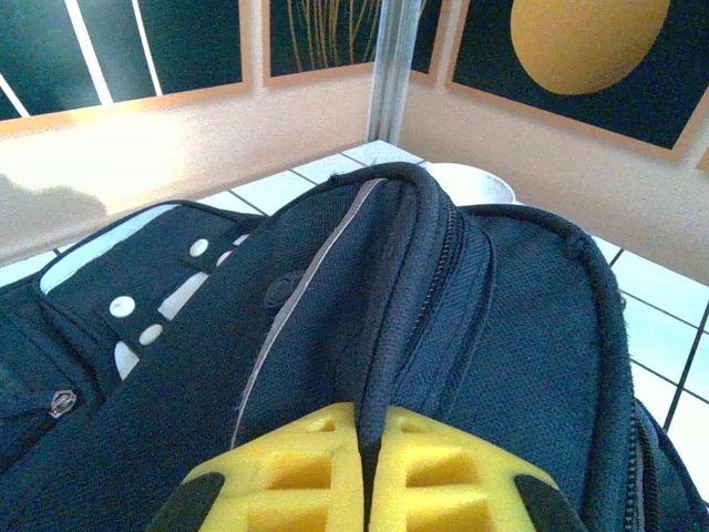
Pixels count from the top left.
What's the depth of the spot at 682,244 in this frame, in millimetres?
536

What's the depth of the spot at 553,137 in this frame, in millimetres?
595

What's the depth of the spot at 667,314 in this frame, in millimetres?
444

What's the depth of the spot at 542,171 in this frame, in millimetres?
620

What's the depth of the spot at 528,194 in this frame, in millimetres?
643

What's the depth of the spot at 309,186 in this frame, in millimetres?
575

